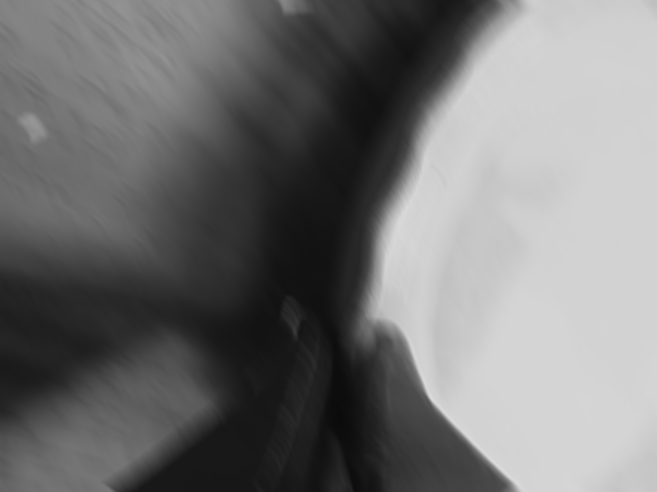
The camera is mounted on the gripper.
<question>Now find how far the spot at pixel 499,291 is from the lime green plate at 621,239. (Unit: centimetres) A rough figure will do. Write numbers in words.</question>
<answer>four centimetres</answer>
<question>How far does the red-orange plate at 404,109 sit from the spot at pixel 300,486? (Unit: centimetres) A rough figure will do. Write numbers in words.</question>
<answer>seven centimetres</answer>
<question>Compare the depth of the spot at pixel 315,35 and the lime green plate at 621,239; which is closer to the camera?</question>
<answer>the spot at pixel 315,35</answer>
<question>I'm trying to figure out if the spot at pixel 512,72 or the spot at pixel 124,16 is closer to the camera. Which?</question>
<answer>the spot at pixel 124,16</answer>
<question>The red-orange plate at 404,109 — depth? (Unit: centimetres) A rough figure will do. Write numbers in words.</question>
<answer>fourteen centimetres</answer>
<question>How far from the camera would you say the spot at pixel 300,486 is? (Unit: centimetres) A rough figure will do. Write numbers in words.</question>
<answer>eight centimetres</answer>
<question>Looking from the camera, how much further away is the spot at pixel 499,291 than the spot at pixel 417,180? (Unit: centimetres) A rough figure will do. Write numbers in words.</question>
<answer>four centimetres</answer>
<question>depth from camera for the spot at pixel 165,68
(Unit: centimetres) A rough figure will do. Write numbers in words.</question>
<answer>fourteen centimetres</answer>
